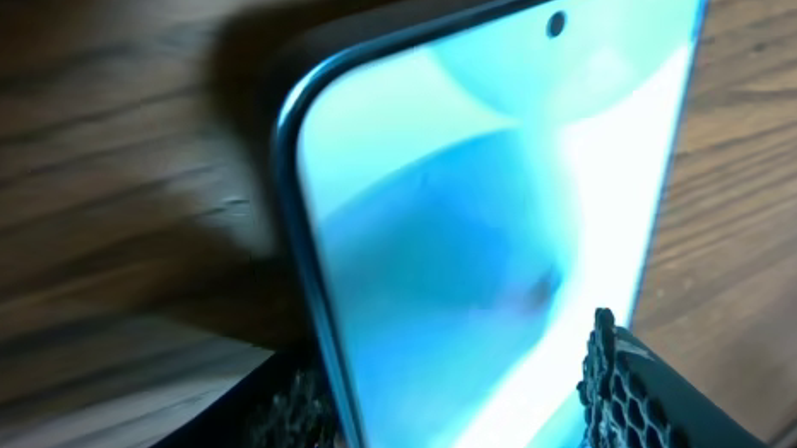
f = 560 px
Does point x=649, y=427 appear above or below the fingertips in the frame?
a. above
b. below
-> b
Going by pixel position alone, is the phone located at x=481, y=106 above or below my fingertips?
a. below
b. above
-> b
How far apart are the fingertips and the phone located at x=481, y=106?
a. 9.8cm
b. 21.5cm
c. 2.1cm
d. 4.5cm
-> d
